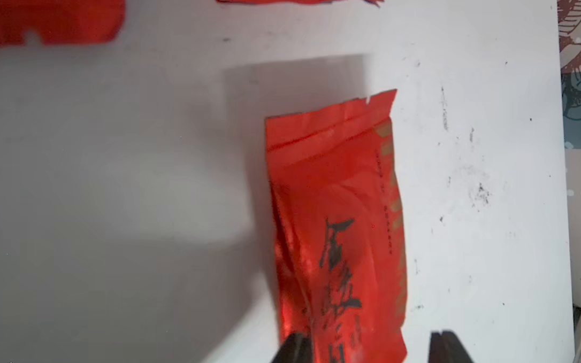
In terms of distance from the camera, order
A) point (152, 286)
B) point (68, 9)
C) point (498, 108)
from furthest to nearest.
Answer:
point (498, 108), point (152, 286), point (68, 9)

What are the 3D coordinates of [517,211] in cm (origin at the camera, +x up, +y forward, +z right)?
(-2.3, 24.1, 16.8)

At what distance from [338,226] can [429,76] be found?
0.303 feet

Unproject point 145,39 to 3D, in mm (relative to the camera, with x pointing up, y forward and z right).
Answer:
(32, 92, -33)

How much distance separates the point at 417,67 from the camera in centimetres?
15.4

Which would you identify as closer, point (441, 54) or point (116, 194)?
point (116, 194)

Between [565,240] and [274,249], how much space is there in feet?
1.19

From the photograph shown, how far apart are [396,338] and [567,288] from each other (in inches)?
13.05

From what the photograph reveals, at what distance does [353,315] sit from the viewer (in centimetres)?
11.9

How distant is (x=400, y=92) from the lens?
0.487 feet

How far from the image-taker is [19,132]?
8.2 centimetres

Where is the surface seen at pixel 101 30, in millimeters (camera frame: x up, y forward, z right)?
(30, 82, -37)

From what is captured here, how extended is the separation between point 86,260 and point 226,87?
48 millimetres

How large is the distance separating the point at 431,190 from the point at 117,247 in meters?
0.13

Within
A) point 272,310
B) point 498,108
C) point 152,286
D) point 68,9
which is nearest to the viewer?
point 68,9

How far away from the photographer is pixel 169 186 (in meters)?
0.10

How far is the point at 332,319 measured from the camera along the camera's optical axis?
0.11 m

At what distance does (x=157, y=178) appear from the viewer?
0.10 metres

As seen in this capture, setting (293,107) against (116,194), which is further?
(293,107)

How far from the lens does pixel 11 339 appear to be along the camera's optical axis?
0.09 m

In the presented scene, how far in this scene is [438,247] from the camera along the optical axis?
0.18 metres

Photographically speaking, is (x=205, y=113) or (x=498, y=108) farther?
(x=498, y=108)
